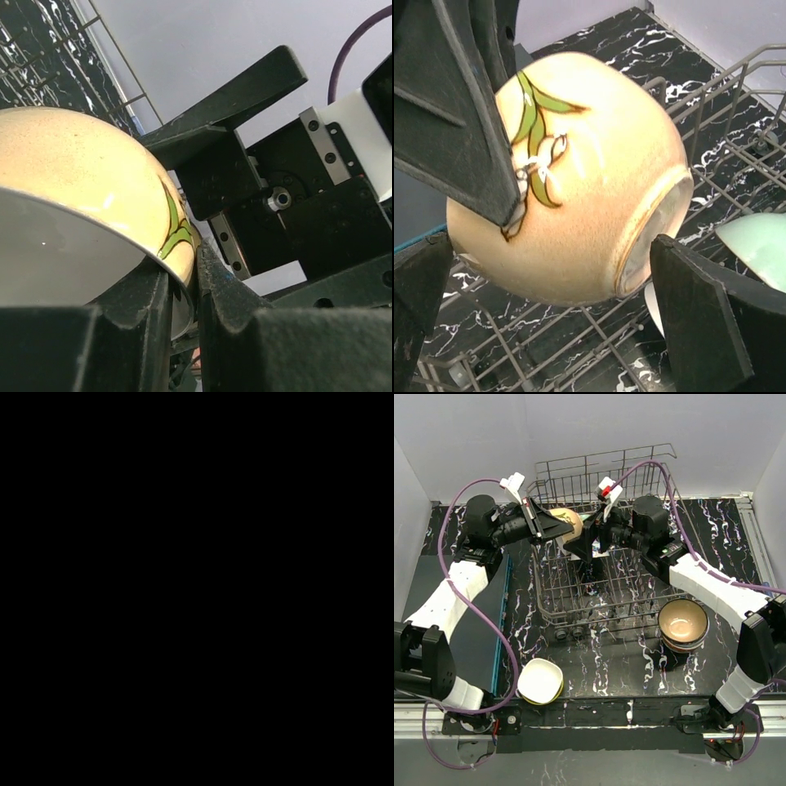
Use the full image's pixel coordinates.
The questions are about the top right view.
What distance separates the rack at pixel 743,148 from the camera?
~48 centimetres.
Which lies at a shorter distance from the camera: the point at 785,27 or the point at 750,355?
The point at 750,355.
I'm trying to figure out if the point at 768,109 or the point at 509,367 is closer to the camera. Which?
The point at 509,367.
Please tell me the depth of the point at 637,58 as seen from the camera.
~64 centimetres.
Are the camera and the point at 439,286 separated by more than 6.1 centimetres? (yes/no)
Yes.
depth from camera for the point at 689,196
~16 centimetres.
